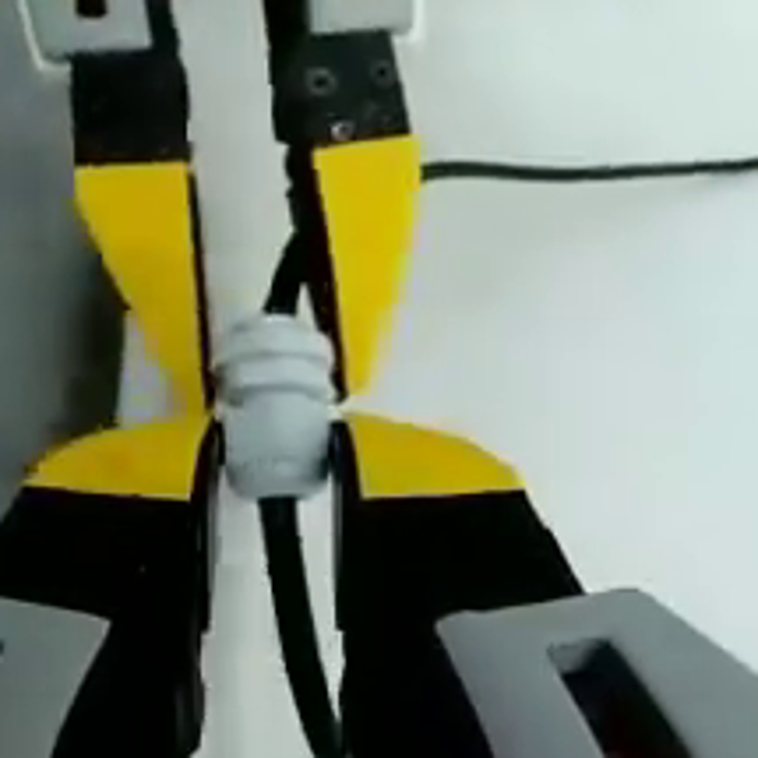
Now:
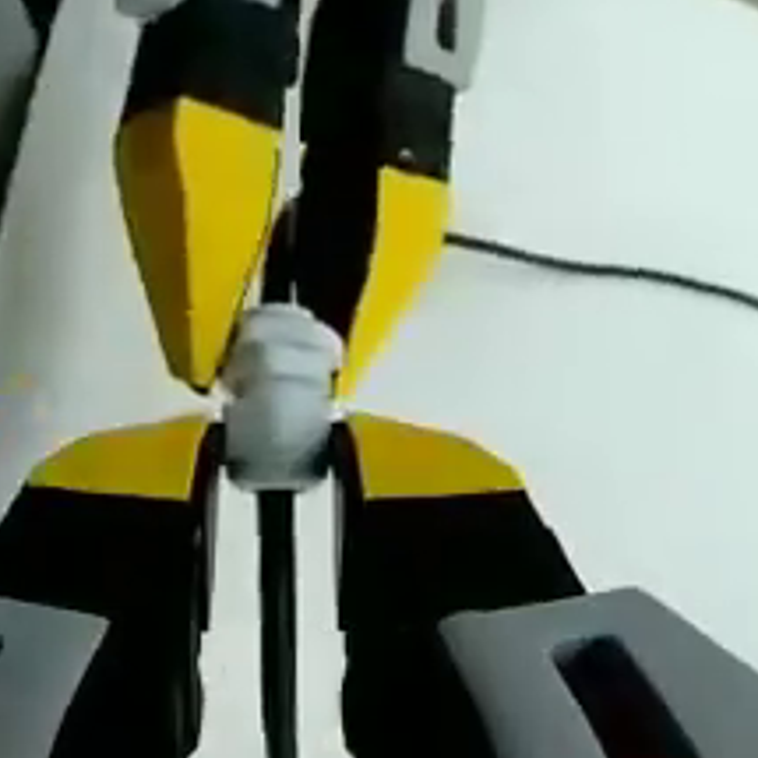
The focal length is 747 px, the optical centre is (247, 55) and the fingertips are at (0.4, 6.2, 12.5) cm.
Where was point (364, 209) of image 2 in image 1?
[316, 200]
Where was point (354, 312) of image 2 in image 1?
[337, 308]
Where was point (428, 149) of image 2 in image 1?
[366, 112]
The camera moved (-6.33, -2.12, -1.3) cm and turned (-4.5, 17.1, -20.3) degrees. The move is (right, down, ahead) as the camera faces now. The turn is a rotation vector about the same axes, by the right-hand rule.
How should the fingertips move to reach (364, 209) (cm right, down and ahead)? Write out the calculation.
Match in image 1: (316, 200)
Lens distortion: small
Without the rotation = (316, 200) rotated by (4.5, -17.1, 20.3) degrees = (50, 119)
Parallax in x = 50 - 364 = -314 px
Pixels from centre = 50 - 247 = -197 px
Depth = (focal length * move right - pixels from centre * move ahead) / parallax = (747 * (-6.33) - (-197) * (-1.3)) / (-314) = (-4728.51 - 256.1) / (-314) = -4984.61 / (-314) = 15.9 cm
Right of the camera: about 2.6 cm
Down from the camera: about 3.4 cm
From the fingertips = (right, down, depth) - fingertips = (2.6, 3.4, 15.9) - (0.4, 6.2, 12.5) = (2.2, -2.8, 3.4) cm
Between the fingers? no
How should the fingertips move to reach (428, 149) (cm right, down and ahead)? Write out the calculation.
Match in image 1: (366, 112)
Lens distortion: small
Without the rotation = (366, 112) rotated by (4.5, -17.1, 20.3) degrees = (129, 52)
Parallax in x = 129 - 428 = -299 px
Pixels from centre = 129 - 247 = -118 px
Depth = (focal length * move right - pixels from centre * move ahead) / parallax = (747 * (-6.33) - (-118) * (-1.3)) / (-299) = (-4728.51 - 153.4) / (-299) = -4881.91 / (-299) = 16.3 cm
Right of the camera: about 4.1 cm
Down from the camera: about 2.1 cm
From the fingertips = (right, down, depth) - fingertips = (4.1, 2.1, 16.3) - (0.4, 6.2, 12.5) = (3.7, -4.1, 3.8) cm
Between the fingers? no
